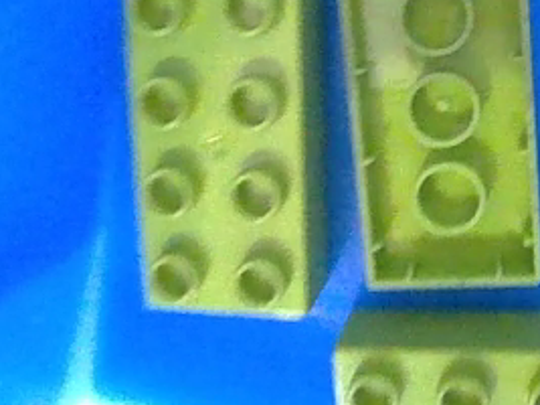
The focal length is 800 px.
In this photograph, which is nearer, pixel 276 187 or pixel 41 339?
pixel 276 187

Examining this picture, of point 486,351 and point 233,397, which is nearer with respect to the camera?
point 486,351

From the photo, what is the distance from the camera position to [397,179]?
14.4cm

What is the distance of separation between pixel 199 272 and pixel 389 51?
0.174ft

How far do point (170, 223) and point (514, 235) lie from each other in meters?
0.06

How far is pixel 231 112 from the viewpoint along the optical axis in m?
0.14

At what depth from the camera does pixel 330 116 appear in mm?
149

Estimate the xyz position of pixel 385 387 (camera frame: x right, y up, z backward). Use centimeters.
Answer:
(2.1, -3.3, -14.3)

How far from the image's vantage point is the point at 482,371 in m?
0.14

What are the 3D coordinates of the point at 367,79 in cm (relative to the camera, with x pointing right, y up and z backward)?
(1.8, 2.2, -14.1)

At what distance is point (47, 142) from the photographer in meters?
0.15

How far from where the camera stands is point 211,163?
5.67 inches

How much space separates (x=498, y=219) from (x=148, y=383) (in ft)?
0.28

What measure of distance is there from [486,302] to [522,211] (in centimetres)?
2.4

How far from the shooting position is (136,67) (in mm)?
143

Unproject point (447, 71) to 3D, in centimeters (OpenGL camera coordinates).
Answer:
(3.1, 2.3, -13.4)

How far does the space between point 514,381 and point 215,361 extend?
0.07 metres

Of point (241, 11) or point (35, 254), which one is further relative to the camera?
point (35, 254)

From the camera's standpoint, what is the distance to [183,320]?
0.571 feet

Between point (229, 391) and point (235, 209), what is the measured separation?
5.2cm

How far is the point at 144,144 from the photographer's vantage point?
0.480 ft
